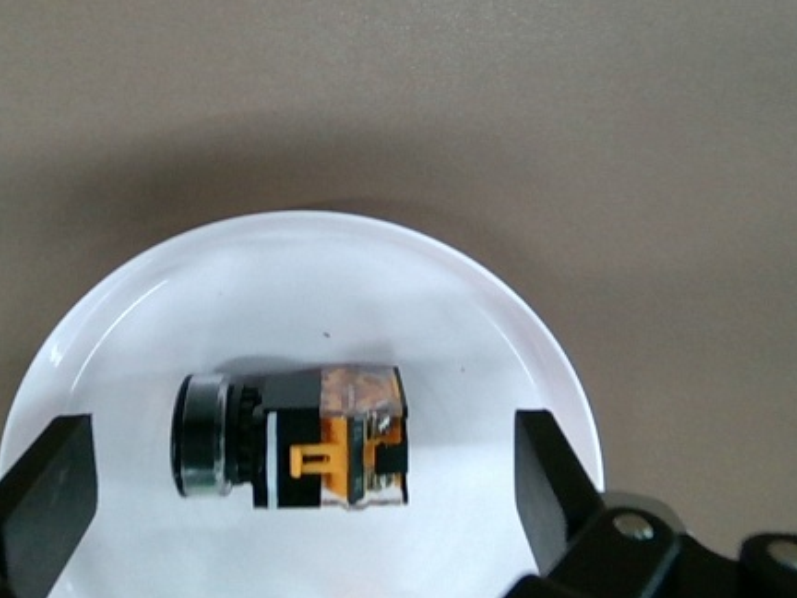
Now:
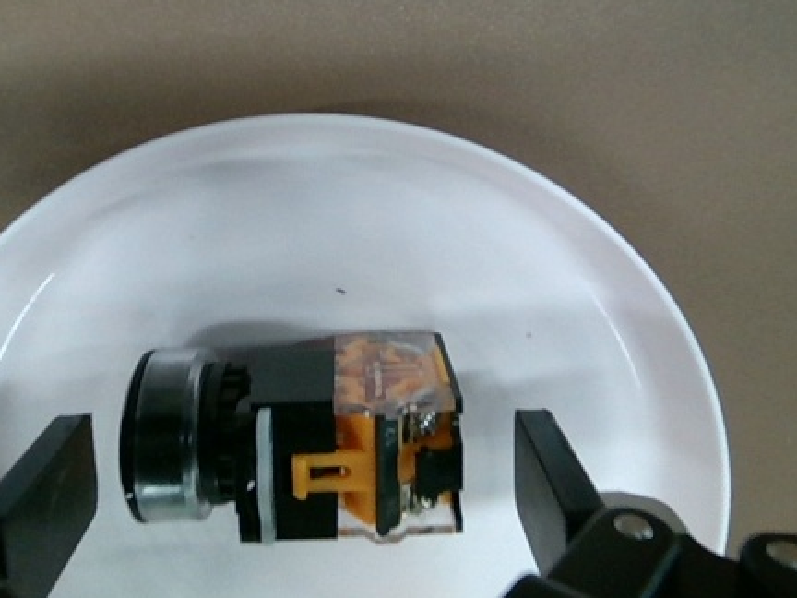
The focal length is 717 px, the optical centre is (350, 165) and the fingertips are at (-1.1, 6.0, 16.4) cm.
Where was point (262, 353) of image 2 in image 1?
[270, 378]
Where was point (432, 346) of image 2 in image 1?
[391, 375]
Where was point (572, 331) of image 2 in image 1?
[494, 368]
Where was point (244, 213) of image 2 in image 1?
[259, 277]
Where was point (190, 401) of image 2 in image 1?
[220, 410]
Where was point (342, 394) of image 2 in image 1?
[326, 405]
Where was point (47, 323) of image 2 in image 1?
[113, 355]
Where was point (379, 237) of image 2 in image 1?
[355, 297]
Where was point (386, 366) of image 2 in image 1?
[357, 387]
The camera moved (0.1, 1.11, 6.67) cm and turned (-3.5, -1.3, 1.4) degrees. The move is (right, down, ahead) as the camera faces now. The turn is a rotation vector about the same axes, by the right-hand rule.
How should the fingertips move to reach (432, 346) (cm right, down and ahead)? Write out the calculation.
Match in image 1: (391, 375)
Lens distortion: small
With the camera's turn undone = (391, 375) rotated by (3.5, 1.3, -1.4) degrees = (411, 327)
Disparity in x = 411 - 432 = -21 px
Pixels from centre = 411 - 350 = 61 px
Depth = (focal length × move right - pixels from centre × move ahead) / disparity = (717 × 0.1 - 61 × 6.67) / (-21) = (71.7 - 406.87) / (-21) = -335.17 / (-21) = 16.0 cm
Right of the camera = (x - centre x) × depth / focal length = (432 - 350) × 16.0 / 717 = 1.8 cm
Down from the camera = (y - centre y) × depth / focal length = (346 - 165) × 16.0 / 717 = 4.0 cm
From the fingertips = (right, down, depth) - fingertips = (1.8, 4.0, 16.0) - (-1.1, 6.0, 16.4) = (2.9, -2.0, -0.4) cm
If I closed now, would that point be between the fingertips? no
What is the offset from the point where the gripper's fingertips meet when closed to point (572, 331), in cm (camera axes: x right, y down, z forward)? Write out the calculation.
Match in image 1: (494, 368)
Lens distortion: small
With the camera's turn undone = (494, 368) rotated by (3.5, 1.3, -1.4) degrees = (513, 319)
Disparity in x = 513 - 572 = -59 px
Pixels from centre = 513 - 350 = 163 px
Depth = (focal length × move right - pixels from centre × move ahead) / disparity = (717 × 0.1 - 163 × 6.67) / (-59) = (71.7 - 1087.21) / (-59) = -1015.51 / (-59) = 17.2 cm
Right of the camera = (x - centre x) × depth / focal length = (572 - 350) × 17.2 / 717 = 5.3 cm
Down from the camera = (y - centre y) × depth / focal length = (331 - 165) × 17.2 / 717 = 4.0 cm
From the fingertips = (right, down, depth) - fingertips = (5.3, 4.0, 17.2) - (-1.1, 6.0, 16.4) = (6.4, -2.0, 0.8) cm
If I closed now, would that point be between the fingertips? no
